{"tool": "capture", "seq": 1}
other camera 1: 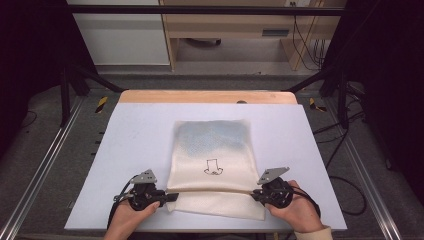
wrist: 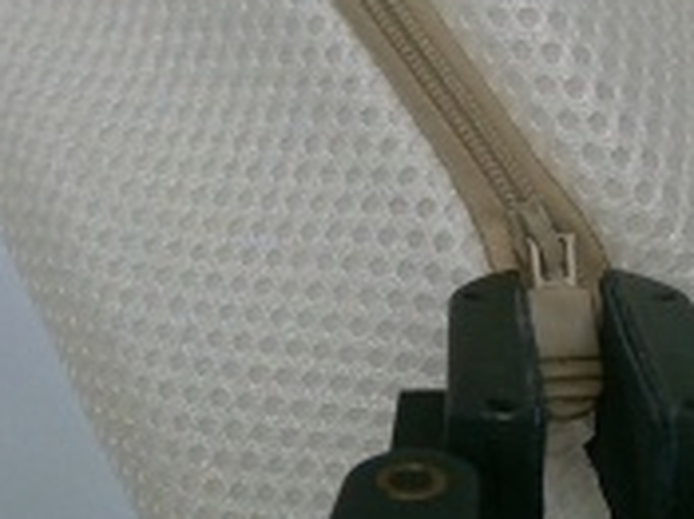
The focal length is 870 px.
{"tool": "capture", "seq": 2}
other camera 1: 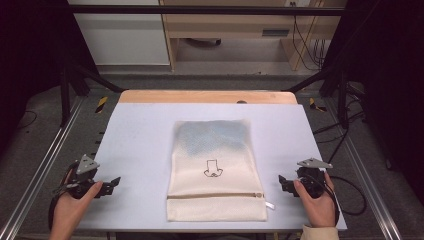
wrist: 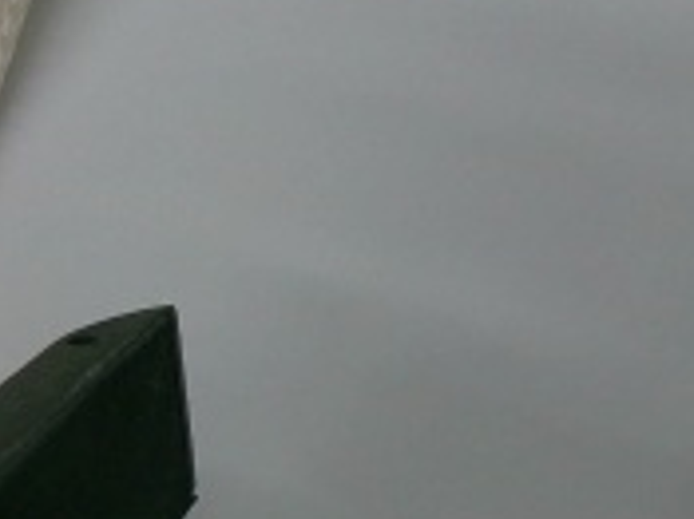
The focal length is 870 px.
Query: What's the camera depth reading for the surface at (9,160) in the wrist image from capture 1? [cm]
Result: 13.4cm
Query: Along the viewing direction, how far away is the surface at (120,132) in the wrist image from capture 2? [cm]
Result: 15.1cm
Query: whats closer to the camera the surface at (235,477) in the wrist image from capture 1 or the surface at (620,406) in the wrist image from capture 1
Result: the surface at (620,406) in the wrist image from capture 1
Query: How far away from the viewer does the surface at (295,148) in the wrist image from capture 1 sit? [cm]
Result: 10.9cm
